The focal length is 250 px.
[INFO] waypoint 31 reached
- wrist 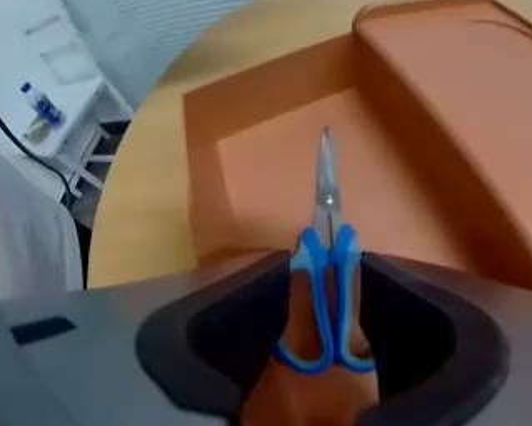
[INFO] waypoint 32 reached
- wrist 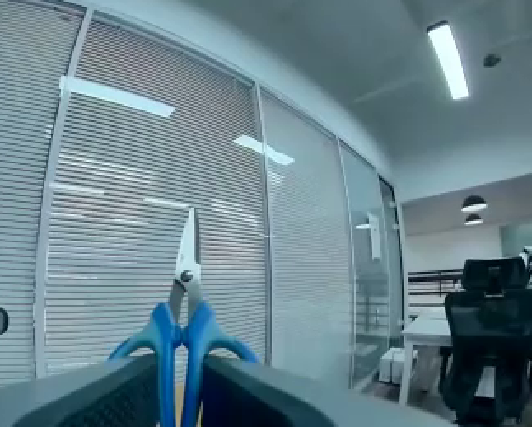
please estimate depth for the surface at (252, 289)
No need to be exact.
125cm.
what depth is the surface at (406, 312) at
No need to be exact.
351cm.
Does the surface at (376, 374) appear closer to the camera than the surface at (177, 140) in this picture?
No.
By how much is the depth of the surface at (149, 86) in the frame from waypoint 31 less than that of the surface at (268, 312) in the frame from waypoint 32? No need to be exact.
25cm.
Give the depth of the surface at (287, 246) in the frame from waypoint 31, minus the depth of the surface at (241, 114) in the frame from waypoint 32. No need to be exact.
-132cm.
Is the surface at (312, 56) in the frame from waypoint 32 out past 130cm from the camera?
Yes.
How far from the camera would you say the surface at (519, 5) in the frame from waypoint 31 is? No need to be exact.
18cm.
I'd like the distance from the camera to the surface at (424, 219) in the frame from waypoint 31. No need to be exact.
13cm.
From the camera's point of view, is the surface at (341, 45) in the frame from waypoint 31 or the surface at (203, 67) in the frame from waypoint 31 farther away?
The surface at (203, 67) in the frame from waypoint 31.
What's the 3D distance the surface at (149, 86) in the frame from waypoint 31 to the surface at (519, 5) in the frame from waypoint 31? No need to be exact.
132cm.
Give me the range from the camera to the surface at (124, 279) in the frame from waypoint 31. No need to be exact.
18cm.
